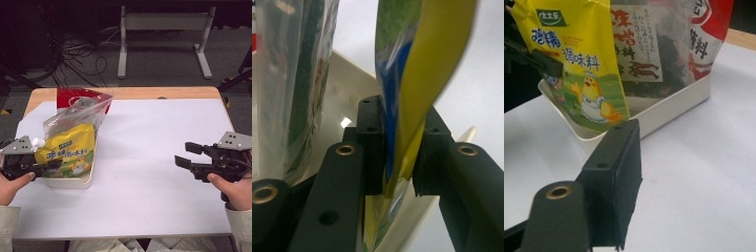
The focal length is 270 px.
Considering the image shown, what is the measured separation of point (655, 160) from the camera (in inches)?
14.55

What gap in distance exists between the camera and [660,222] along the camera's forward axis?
0.982 feet

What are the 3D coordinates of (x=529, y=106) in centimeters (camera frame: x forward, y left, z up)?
(57.2, 18.7, 3.8)

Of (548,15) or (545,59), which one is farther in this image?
(545,59)

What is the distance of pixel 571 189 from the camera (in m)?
0.07

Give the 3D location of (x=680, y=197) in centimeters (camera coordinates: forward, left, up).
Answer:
(31.5, -6.0, -8.3)

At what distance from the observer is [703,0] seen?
13.08 inches

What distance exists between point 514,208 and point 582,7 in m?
0.26

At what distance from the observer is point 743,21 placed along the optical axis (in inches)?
62.29

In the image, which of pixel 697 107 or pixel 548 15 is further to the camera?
pixel 697 107

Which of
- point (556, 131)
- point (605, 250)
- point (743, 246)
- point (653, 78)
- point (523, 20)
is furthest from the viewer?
point (556, 131)

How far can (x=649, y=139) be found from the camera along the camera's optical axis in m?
0.40

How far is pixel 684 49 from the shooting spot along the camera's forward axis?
0.36 meters

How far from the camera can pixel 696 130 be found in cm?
38.8

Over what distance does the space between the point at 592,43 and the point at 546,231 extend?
0.930ft

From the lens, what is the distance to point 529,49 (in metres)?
0.38

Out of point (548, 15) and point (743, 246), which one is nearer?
point (743, 246)

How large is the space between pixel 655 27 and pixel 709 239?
0.819ft

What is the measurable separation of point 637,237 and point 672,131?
6.34 inches

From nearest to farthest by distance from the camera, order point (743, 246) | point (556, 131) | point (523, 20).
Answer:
1. point (743, 246)
2. point (523, 20)
3. point (556, 131)

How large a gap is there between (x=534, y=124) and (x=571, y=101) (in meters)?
0.16

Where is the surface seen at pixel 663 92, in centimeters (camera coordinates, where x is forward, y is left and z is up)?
(41.4, -5.2, 5.1)
